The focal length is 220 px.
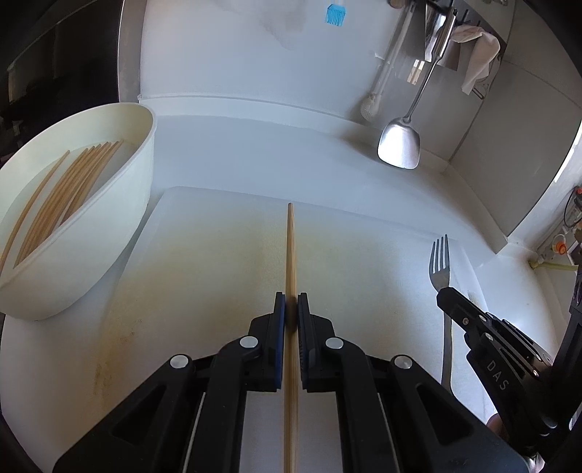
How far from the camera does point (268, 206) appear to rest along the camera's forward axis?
0.212 meters

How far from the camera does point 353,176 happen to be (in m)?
0.307

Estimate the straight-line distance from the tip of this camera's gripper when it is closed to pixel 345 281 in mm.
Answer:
63

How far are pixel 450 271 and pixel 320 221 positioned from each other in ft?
0.567

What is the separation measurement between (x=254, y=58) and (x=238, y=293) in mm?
385

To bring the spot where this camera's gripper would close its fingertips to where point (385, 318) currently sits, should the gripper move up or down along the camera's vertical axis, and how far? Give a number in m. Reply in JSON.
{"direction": "down", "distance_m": 0.025}

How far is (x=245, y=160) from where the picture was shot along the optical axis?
0.887ft

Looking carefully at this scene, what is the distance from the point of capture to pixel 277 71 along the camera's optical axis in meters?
0.311

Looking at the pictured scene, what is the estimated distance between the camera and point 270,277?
164 millimetres

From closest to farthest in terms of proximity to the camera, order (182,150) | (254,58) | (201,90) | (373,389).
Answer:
(373,389)
(182,150)
(254,58)
(201,90)

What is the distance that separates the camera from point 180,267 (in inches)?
5.92

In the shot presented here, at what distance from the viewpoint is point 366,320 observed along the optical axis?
0.156 metres

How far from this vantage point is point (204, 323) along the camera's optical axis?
130 millimetres

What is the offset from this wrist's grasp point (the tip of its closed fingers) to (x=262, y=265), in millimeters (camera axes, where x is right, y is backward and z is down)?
(-22, -38, -18)

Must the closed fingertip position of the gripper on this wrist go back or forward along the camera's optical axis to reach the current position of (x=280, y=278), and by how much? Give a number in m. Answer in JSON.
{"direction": "forward", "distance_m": 0.034}

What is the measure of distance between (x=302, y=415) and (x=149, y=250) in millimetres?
161

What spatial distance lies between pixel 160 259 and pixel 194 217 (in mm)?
51

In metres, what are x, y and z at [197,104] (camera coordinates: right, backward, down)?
(-0.178, -0.335, -0.260)

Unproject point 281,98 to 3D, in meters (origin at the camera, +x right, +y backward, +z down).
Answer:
(-0.019, -0.355, -0.270)

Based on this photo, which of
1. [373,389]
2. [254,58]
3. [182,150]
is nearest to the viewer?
[373,389]

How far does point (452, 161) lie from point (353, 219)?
0.460 m

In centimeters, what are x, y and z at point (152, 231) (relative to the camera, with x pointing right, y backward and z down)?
(-11.8, -16.3, -1.0)

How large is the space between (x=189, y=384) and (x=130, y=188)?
136 millimetres

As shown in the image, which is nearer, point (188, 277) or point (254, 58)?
point (188, 277)

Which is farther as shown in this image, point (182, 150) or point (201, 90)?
point (201, 90)

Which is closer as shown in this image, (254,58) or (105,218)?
(105,218)

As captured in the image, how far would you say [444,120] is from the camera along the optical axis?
0.371 m
